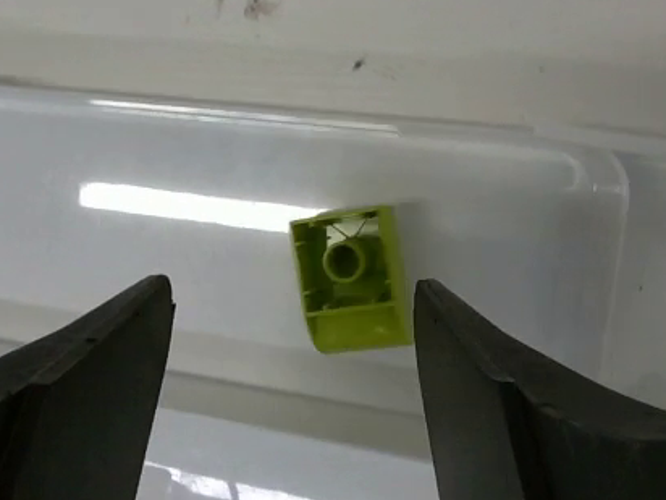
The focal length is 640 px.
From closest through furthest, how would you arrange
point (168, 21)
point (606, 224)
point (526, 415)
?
1. point (526, 415)
2. point (606, 224)
3. point (168, 21)

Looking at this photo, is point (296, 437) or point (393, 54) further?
point (296, 437)

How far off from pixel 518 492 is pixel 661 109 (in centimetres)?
17.4

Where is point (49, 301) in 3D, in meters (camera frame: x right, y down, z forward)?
(-0.114, 0.021, 0.253)

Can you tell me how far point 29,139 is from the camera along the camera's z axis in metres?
0.247

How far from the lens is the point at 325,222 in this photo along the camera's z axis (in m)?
0.211

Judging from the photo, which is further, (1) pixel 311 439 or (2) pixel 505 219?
(1) pixel 311 439

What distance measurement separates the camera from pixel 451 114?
0.717 ft

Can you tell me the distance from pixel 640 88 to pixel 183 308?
17.9cm

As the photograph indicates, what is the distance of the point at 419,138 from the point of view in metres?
0.219

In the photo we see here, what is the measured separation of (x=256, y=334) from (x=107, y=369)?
133mm

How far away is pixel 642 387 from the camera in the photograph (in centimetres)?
21.7

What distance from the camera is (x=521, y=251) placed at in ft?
0.715

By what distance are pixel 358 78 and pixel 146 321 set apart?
0.130m

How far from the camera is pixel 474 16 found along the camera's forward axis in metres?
0.214

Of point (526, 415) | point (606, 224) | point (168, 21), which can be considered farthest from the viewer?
point (168, 21)

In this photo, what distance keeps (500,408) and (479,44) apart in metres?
0.163

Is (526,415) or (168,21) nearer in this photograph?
(526,415)

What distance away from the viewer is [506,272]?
0.220 m

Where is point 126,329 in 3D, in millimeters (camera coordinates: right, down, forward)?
(-38, 14, 116)

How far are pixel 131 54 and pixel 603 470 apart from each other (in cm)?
22.9

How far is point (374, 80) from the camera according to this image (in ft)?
0.730

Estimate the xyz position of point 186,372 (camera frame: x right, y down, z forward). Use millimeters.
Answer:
(-56, 47, 245)
